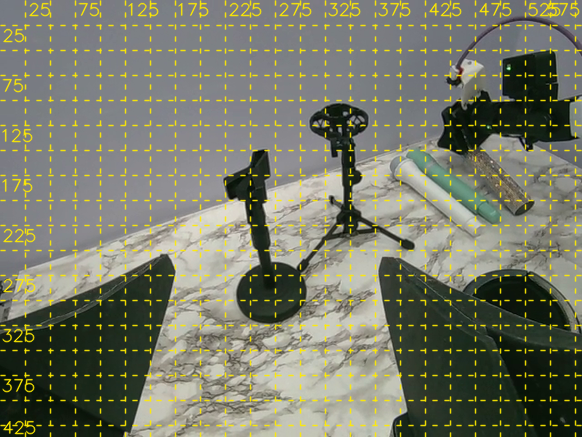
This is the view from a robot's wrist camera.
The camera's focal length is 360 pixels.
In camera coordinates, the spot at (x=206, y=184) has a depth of 715 millimeters.
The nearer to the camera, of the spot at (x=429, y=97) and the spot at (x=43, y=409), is the spot at (x=43, y=409).
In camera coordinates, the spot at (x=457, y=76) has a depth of 619 millimeters.
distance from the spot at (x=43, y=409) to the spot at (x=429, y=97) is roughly 887 millimeters
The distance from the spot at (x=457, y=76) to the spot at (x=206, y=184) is 505 millimeters.
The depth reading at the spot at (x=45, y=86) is 512 millimeters.
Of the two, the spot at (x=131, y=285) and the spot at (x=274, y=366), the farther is the spot at (x=274, y=366).
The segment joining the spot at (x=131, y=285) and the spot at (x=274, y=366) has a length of 403 millimeters.
